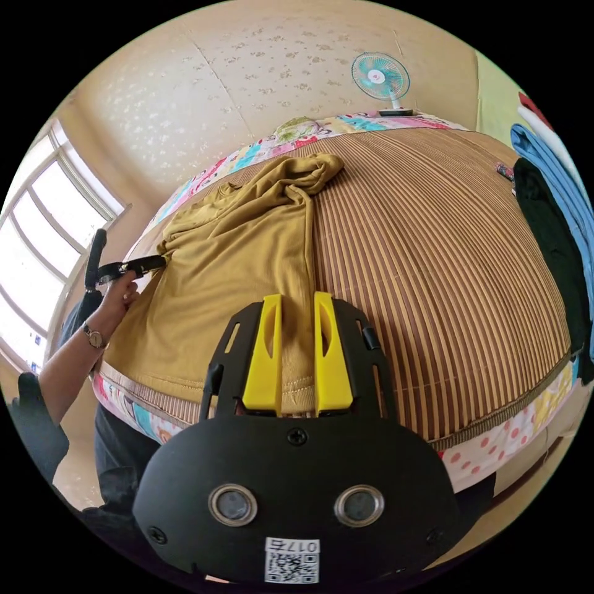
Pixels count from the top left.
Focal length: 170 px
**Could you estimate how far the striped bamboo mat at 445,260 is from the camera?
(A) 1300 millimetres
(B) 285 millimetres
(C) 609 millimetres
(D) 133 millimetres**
D

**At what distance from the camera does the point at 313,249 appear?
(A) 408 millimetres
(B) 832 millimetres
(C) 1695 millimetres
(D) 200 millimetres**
D

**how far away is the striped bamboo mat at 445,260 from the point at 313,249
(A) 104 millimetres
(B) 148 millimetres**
B

